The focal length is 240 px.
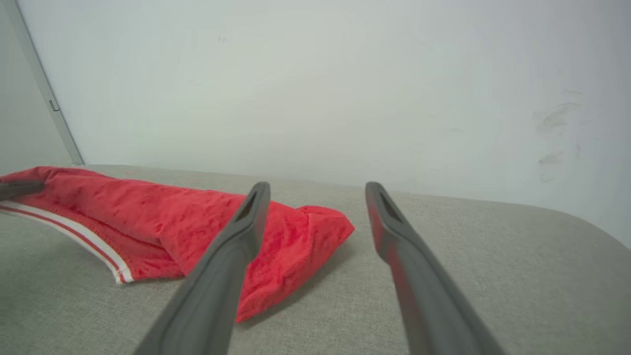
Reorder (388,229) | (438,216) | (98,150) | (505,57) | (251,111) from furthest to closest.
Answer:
(98,150)
(251,111)
(505,57)
(438,216)
(388,229)

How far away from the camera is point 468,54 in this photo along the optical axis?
0.460 meters

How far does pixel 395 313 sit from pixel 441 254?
0.103 meters

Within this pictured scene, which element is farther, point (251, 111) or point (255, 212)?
point (251, 111)

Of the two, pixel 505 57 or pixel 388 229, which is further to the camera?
pixel 505 57

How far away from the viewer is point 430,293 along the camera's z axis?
2.34 inches

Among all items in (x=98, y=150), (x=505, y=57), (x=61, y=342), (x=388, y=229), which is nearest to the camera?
(x=388, y=229)

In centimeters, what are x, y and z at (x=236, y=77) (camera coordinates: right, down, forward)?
(-18.9, -23.6, 57.7)

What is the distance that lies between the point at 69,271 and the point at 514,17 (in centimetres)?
76.5

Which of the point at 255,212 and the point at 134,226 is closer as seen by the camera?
the point at 255,212

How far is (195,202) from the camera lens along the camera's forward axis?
0.245 metres

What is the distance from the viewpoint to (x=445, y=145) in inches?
21.16

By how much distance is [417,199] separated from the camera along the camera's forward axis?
0.391 m

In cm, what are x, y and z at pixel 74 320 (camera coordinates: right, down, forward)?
(-21.1, 12.9, 19.7)

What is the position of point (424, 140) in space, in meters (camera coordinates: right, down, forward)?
(0.251, -0.078, 0.544)

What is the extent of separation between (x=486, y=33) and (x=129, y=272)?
659 millimetres

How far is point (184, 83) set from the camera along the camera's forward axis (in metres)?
0.613

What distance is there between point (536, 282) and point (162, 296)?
373 millimetres

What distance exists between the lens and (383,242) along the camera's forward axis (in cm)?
8.1

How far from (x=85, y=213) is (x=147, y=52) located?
21.31 inches

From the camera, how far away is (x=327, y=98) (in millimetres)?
551

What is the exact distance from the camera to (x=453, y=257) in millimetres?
266
